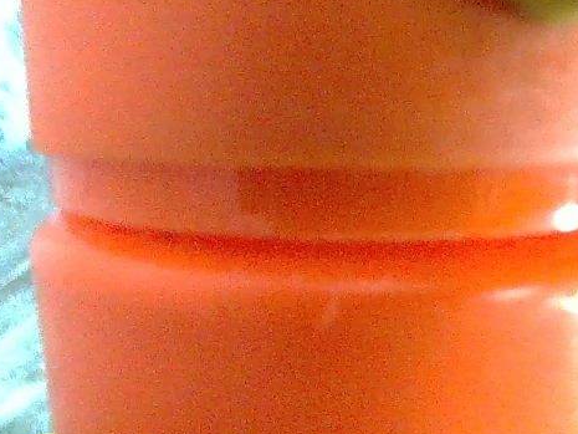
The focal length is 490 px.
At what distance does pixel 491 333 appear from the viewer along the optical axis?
41 millimetres

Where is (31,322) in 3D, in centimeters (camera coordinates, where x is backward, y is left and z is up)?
(-37.1, 18.9, -7.8)

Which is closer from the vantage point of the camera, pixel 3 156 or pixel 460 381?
pixel 460 381

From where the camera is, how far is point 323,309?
4.2 cm

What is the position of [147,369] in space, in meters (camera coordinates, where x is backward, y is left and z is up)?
(-0.046, 0.013, -0.014)

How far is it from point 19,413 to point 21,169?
0.246 m

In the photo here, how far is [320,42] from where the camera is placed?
3.9 cm

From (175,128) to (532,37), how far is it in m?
0.031

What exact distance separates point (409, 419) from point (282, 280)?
1.7cm

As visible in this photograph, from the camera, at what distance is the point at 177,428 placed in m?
0.047

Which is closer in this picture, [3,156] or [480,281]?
[480,281]

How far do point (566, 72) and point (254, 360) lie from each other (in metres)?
0.037

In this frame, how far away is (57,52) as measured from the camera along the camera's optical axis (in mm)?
48

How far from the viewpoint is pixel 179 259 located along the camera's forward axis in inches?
1.82

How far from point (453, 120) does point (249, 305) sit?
23 millimetres

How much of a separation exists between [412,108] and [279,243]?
17 millimetres

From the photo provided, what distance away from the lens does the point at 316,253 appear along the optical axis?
0.145ft

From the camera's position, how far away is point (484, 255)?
4.4cm

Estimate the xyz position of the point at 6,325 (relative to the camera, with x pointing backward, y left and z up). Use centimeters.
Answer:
(-36.8, 20.5, -7.9)

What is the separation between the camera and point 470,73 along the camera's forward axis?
0.128 feet
